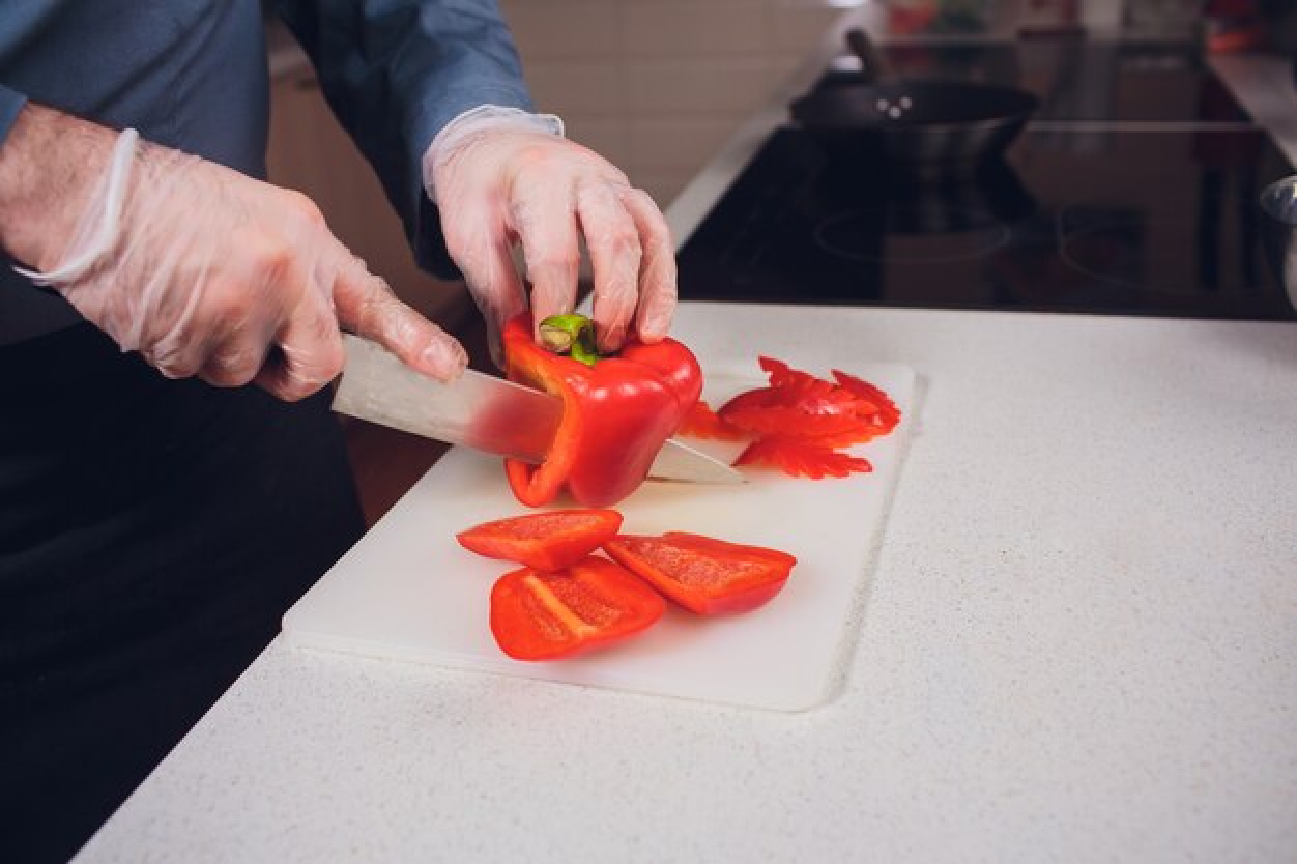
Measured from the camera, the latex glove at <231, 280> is 909 millimetres away.
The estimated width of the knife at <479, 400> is 38 millimetres.
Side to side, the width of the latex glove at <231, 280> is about 96 millimetres.
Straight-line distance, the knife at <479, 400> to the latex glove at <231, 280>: 153 millimetres.
